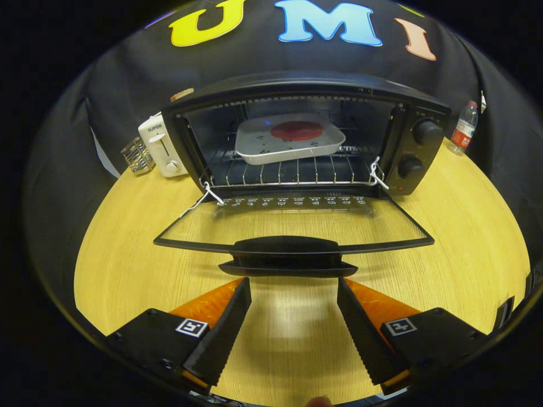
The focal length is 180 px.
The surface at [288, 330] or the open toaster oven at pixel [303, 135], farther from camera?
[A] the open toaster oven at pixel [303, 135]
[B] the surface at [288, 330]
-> A
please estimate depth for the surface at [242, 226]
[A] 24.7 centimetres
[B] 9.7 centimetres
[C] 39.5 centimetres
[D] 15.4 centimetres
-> A
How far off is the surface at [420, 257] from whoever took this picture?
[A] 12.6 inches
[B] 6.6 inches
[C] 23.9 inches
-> B
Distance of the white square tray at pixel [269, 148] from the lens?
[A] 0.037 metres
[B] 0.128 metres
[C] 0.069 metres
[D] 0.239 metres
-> D
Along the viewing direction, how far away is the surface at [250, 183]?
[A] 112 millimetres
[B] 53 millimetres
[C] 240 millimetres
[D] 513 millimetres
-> C
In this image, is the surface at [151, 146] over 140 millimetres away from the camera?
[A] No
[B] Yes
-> B
